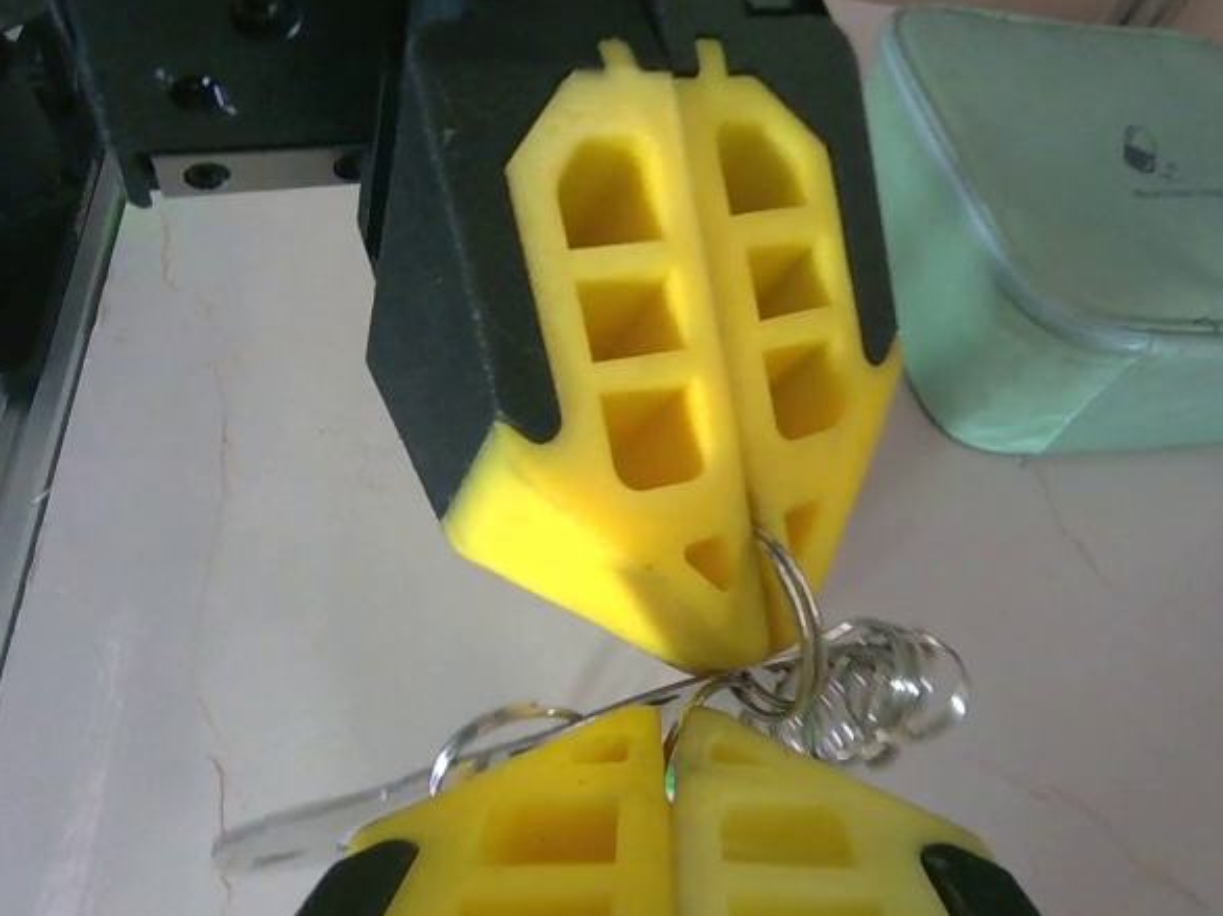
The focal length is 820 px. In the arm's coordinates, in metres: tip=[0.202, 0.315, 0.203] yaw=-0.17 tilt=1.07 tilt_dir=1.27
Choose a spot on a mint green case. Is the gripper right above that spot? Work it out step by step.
Mint green case: at (1105, 199)
Going straight down, the gripper lands at: (518, 902)
Gap right in the picture ≈ 0.228 m
Gap up in the picture ≈ 0.283 m
Picture right, in the arm's axes = (cos(yaw), sin(yaw)) = (cos(-0.17), sin(-0.17)) = (0.986, -0.169)
Picture up, in the arm's axes = (-sin(yaw), cos(yaw)) = (0.169, 0.986)
Move = gap right × picture right + gap up × picture up = 0.228 × (0.986, -0.169) + 0.283 × (0.169, 0.986) = (0.273, 0.241) m
Goal = tip + move = (0.202, 0.315) + (0.273, 0.241) = (0.475, 0.556) m
Distance to move = √(0.273² + 0.241²) = 0.364 m
Lined up (within 0.02 m)? 0.364 ≥ 0.02, so no
